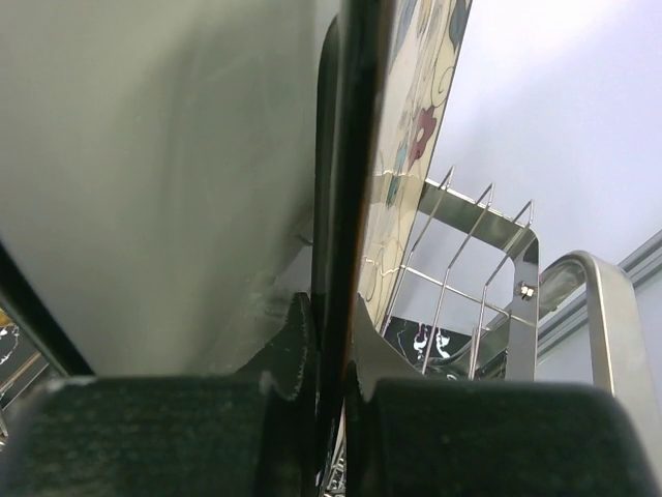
closer to camera (the spot at (13, 258) vs the spot at (571, 145)) = spot at (13, 258)
the spot at (47, 213) depth value (m) = 0.080
camera-to-spot at (213, 439) distance (m) = 0.034
camera proximity the spot at (167, 311) vs the spot at (203, 399) = spot at (203, 399)
depth at the spot at (319, 384) (m) = 0.096
